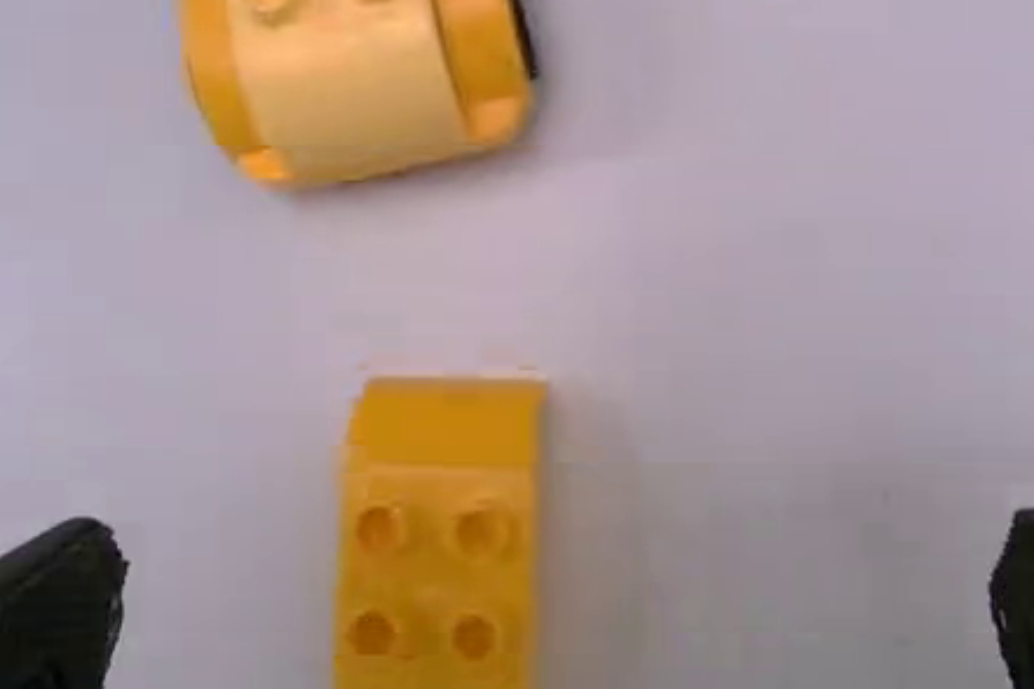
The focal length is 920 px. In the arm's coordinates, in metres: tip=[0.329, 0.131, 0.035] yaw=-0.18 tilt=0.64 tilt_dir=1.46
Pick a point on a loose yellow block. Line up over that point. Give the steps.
Loose yellow block: at (441, 598)
Going straight down, the gripper lands at: (589, 496)
Offset right in the image ≈ -0.023 m
Offset up in the image ≈ -0.013 m
Image right, in the arm's axes = (cos(yaw), sin(yaw)) = (cos(-0.18), sin(-0.18)) = (0.984, -0.179)
Image up, in the arm's axes = (-sin(yaw), cos(yaw)) = (0.179, 0.984)
Move = offset right × image right + offset up × image up = -0.023 × (0.984, -0.179) + (-0.013) × (0.179, 0.984) = (-0.025, -0.009) m
New position = tip + move = (0.329, 0.131) + (-0.025, -0.009) = (0.304, 0.122) m
Length of the move = √((-0.025)² + (-0.009)²) = 0.027 m
Lined up to begin with (within 0.02 m)? 0.027 ≥ 0.02, so no
